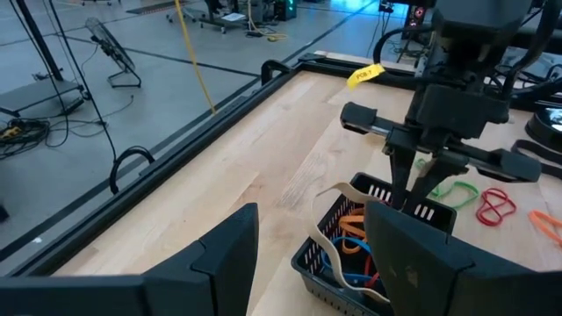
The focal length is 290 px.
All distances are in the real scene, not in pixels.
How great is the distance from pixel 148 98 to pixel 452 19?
2.642 m

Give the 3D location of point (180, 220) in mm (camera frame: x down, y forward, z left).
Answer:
(71, 338, 123)

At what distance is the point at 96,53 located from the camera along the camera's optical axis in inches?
129.58

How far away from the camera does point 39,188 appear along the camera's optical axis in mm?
1571

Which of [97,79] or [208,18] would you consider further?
[208,18]

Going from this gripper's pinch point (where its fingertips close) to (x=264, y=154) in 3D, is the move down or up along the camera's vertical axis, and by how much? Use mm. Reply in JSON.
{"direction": "up", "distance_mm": 30}

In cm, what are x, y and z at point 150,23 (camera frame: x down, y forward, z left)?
(-219.1, 448.0, 210.8)

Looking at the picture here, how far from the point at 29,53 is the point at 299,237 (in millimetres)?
4249

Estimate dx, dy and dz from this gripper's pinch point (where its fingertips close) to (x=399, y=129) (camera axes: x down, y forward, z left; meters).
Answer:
(-0.049, 0.156, -0.099)

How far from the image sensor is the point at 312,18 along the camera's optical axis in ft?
15.950

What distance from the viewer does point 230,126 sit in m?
0.510

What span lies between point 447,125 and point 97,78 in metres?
3.324

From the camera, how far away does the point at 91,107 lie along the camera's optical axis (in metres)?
2.309

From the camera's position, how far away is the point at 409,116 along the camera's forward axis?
0.264m

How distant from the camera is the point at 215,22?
429.1cm

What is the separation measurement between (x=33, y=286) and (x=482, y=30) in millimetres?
253

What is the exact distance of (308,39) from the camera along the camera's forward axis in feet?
12.645

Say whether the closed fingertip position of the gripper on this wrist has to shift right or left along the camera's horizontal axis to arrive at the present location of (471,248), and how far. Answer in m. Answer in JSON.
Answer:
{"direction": "right", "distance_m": 0.034}

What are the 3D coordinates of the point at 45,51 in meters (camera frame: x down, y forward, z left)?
(-0.887, 2.274, 1.924)

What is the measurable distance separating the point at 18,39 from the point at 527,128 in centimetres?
491.3

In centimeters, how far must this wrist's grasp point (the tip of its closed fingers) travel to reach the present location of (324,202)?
26.0

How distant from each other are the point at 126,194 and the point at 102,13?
5.630 metres

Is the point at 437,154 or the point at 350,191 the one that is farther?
the point at 350,191

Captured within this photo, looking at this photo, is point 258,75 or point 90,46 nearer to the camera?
point 258,75

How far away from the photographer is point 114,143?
1922 mm

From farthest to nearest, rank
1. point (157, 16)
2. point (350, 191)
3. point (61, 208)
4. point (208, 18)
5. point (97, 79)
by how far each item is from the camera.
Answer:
1. point (157, 16)
2. point (208, 18)
3. point (97, 79)
4. point (61, 208)
5. point (350, 191)

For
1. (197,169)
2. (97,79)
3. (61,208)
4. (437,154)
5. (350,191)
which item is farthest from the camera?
(97,79)
